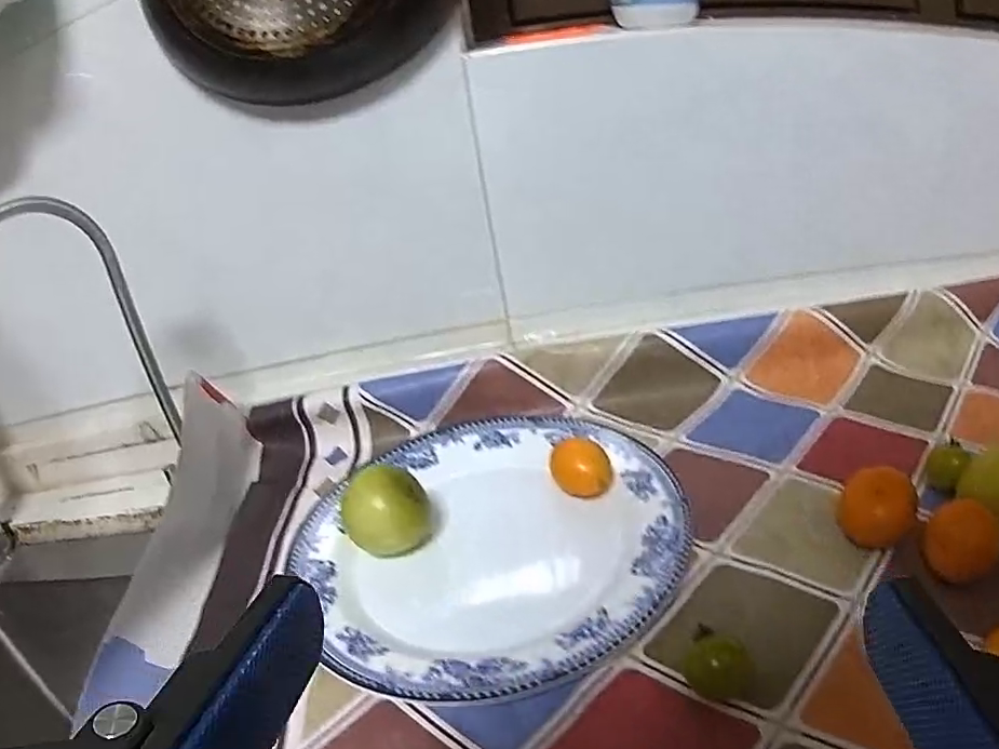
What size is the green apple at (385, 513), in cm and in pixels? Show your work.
Physical span ≈ 5.2 cm
Opposite edges: (362, 467), (406, 555)
Span in the image = √((406 − 362)² + (555 − 467)²) = 98 px
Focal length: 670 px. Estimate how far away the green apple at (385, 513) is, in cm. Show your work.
Depth = focal length × physical span / span in the image = 670 × 5.2 / 98 = 35.6 cm
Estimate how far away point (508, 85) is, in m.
0.382
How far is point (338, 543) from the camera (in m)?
0.347
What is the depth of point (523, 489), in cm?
38.2
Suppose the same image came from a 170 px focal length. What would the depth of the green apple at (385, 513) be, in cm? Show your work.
Depth = focal length × physical span / span in the image = 170 × 5.2 / 98 = 9.0 cm
